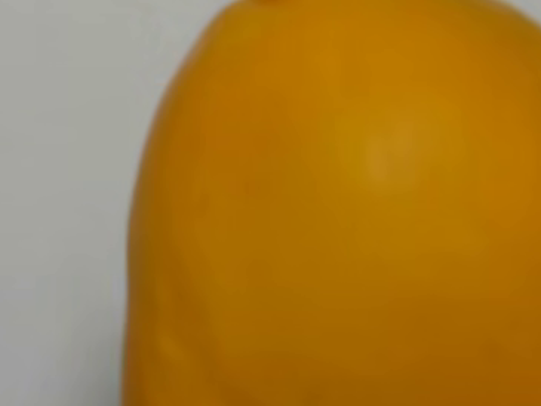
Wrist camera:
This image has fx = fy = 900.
In this image, the depth of the spot at pixel (36, 82) is roughly 21.4cm.
Measured from the camera, the spot at pixel (97, 61) is 21.3cm away.
From where the picture was taken, the spot at pixel (25, 206) is about 21.6cm away.
The range from the camera to the spot at pixel (40, 369) is 21.9cm.
The camera's distance to the spot at pixel (48, 391) comes out to 21.9cm.
